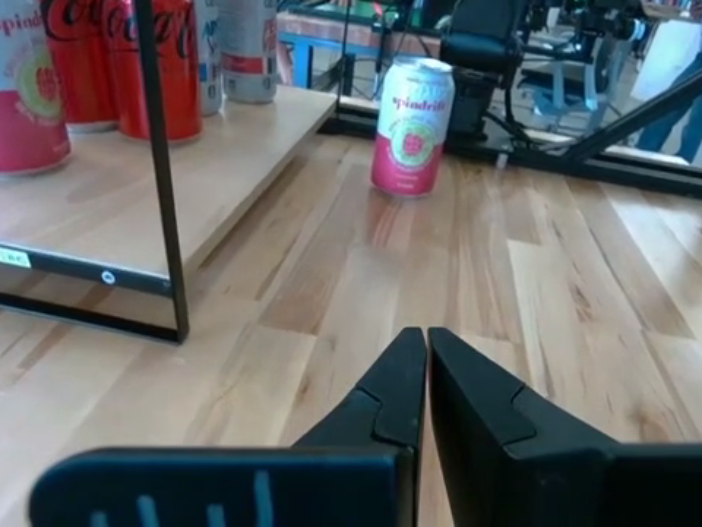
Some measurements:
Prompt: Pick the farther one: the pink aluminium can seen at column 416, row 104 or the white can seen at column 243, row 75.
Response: the white can

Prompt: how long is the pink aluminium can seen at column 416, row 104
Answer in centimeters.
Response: 12.3 centimeters

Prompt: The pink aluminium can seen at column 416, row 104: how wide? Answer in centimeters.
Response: 6.2 centimeters

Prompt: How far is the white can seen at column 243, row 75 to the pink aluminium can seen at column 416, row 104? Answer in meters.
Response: 0.199 meters

